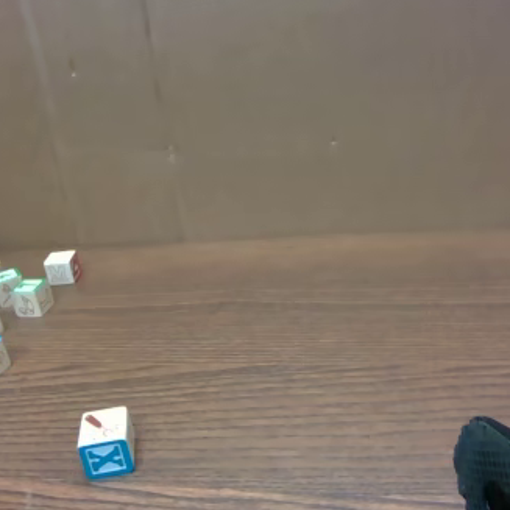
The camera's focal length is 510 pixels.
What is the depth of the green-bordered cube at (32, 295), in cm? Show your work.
Physical span ≈ 3.9 cm
Edges: (31, 279), (34, 316)
Span in pixels = √((34 − 31)² + (316 − 279)²) = 37 px
Distance from the camera = focal length × physical span / span in pixels = 510 × 3.9 / 37 = 53.8 cm
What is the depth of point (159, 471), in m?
0.324
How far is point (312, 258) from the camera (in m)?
0.569
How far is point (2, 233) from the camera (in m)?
0.706
